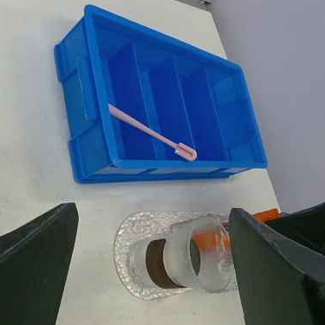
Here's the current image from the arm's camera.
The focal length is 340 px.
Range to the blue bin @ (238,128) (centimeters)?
I'd say 63.3 centimeters.
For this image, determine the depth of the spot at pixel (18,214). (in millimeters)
352 millimeters.
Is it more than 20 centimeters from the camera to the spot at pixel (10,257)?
no
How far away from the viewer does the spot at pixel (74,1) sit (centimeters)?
Somewhere near 50.4 centimeters.
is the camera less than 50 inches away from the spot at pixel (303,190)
yes
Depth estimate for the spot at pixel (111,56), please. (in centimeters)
49.9 centimeters from the camera.
